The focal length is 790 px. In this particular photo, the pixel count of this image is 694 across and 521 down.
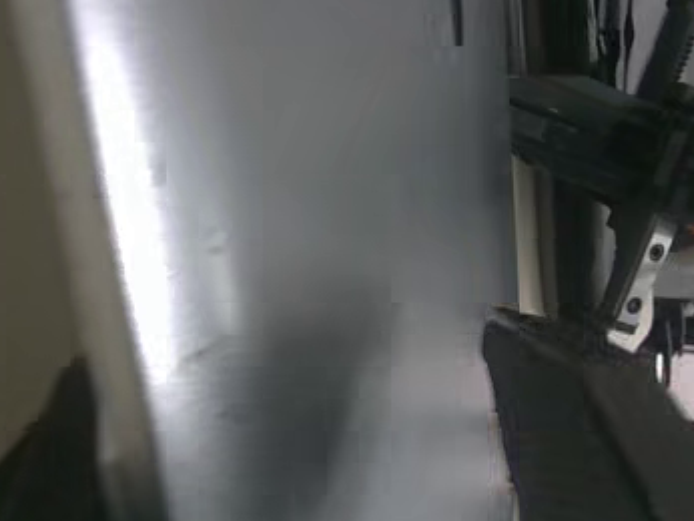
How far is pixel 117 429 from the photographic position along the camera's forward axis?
6.5 cm

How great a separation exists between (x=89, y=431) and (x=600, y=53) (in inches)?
13.83

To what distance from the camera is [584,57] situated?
13.95 inches

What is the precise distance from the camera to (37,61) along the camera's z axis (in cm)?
5.8

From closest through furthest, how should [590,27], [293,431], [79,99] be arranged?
[79,99]
[293,431]
[590,27]

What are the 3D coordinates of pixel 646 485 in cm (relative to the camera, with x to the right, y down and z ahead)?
(2.4, 1.8, 6.4)

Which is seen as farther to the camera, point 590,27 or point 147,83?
point 590,27

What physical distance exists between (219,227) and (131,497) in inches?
0.99

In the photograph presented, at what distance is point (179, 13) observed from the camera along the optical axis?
65 millimetres

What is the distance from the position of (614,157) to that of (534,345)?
0.201 meters

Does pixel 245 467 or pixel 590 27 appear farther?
pixel 590 27

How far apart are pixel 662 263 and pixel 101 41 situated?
0.250 metres

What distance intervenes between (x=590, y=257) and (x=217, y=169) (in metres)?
0.319

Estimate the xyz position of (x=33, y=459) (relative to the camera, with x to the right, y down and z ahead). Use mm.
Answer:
(-27, 17, 65)

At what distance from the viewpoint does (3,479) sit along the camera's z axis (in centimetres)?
6.4

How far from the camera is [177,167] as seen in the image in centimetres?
6.5

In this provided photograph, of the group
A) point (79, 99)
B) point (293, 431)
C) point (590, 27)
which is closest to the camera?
point (79, 99)

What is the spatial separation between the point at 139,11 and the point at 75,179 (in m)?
0.014

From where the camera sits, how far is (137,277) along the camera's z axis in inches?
2.44

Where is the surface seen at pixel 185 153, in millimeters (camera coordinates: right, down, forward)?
(-14, -9, 66)

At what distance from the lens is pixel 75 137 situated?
0.192 ft

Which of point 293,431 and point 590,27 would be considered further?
point 590,27

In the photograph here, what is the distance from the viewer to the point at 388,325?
107 millimetres
